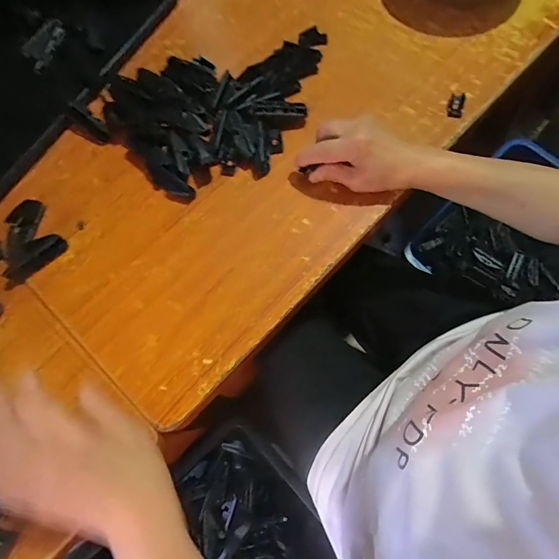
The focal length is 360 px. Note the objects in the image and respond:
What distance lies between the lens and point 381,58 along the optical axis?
0.511 metres

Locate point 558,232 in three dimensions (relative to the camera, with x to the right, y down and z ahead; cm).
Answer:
(31.2, -5.2, 37.4)

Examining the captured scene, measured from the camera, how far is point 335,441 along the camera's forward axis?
408mm

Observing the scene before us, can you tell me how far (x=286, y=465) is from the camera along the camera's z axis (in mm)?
611

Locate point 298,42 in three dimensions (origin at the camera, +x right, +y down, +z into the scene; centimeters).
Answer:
(3.0, -33.2, 52.7)

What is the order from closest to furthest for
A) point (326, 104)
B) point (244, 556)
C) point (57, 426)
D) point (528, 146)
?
point (57, 426), point (326, 104), point (244, 556), point (528, 146)

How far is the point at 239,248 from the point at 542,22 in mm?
558

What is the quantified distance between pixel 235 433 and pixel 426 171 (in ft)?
1.694

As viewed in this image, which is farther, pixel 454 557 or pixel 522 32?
pixel 522 32

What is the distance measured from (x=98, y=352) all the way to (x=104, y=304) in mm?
55

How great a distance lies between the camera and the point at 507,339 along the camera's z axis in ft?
0.935

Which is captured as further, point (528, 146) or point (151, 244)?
point (528, 146)

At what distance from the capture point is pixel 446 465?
234 mm

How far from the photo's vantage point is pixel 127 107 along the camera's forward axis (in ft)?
1.602

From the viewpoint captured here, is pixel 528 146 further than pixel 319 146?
Yes

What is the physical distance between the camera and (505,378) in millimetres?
263

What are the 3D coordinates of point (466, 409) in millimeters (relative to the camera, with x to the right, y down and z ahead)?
(143, 100, 255)

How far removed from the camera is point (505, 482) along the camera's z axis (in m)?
0.191

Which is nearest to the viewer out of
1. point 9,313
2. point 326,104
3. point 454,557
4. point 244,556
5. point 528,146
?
point 454,557

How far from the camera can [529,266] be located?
2.462ft

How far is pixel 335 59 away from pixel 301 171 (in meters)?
0.198

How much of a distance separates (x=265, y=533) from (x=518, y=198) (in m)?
0.630

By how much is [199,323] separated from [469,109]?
0.444 m
